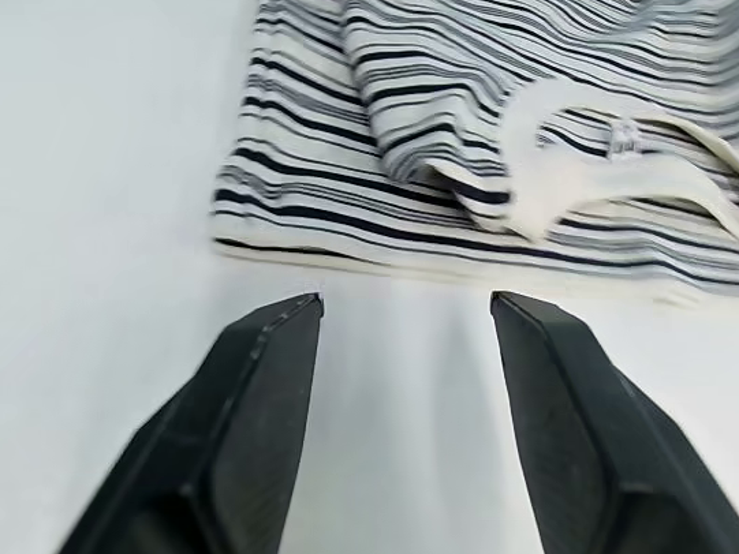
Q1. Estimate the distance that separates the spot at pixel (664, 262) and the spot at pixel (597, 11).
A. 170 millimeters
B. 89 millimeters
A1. A. 170 millimeters

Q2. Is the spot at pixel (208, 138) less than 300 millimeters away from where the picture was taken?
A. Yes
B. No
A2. A. Yes

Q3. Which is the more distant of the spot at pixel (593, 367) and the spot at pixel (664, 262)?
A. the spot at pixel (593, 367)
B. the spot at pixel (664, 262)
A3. B. the spot at pixel (664, 262)

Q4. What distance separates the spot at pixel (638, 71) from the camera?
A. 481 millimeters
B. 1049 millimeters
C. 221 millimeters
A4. C. 221 millimeters

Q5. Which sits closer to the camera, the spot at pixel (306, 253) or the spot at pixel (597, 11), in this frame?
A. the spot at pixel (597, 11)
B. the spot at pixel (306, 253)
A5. B. the spot at pixel (306, 253)

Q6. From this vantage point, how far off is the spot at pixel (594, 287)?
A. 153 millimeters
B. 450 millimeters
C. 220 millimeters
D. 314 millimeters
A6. A. 153 millimeters

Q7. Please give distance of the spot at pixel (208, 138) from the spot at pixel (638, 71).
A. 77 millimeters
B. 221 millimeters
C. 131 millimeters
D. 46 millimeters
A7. B. 221 millimeters

